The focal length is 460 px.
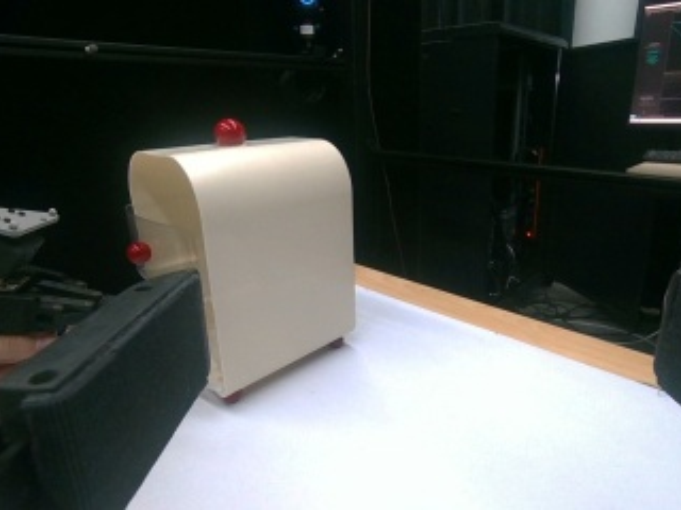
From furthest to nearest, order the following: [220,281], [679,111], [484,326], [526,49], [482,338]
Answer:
[526,49]
[679,111]
[484,326]
[482,338]
[220,281]

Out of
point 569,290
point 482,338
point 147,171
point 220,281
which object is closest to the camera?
point 220,281

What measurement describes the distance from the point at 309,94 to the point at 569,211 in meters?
1.278

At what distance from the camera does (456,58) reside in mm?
1605

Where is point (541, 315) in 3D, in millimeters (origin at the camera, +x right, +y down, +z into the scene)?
(894, 269, 1980)

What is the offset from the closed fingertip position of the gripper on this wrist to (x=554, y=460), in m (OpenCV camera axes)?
(0.137, 0.142, 0.210)

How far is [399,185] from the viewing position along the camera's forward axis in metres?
1.727

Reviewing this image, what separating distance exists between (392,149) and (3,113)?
1079mm

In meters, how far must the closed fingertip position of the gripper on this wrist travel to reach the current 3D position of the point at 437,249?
1.772

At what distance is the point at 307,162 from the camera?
0.414 meters

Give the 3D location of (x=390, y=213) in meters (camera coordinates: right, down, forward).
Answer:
(0.193, -0.157, 1.746)

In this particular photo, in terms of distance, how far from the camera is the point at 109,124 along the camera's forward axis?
1198mm

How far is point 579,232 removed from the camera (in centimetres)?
197.2

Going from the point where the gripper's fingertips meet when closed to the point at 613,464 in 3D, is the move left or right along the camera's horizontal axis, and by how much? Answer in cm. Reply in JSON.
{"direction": "right", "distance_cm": 17.7}

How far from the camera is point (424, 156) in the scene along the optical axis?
1.414m

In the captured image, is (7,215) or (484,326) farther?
(484,326)

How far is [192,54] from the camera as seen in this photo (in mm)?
1243

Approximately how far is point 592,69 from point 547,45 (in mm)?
211

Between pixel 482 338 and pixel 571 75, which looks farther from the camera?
pixel 571 75

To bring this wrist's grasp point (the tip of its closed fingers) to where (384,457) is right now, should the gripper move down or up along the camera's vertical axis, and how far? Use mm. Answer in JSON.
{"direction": "down", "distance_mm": 143}

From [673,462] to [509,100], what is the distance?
207.1 cm

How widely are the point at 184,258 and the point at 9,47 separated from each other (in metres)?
0.975

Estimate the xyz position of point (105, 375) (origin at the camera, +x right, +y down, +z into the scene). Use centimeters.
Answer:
(-3.2, 1.6, 6.6)

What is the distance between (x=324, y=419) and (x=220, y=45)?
126.3 centimetres

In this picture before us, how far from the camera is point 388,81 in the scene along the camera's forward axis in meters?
1.574

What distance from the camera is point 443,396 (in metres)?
0.402

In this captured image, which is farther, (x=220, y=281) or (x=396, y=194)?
(x=396, y=194)
